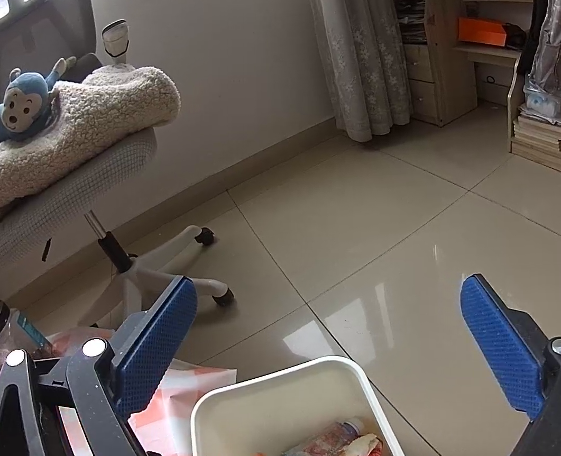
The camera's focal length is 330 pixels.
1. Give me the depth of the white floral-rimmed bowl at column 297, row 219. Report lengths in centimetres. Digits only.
no white floral-rimmed bowl in view
2. Compare the depth of the bin at column 246, row 394 and point column 404, row 104; which is closer to the camera?
bin at column 246, row 394
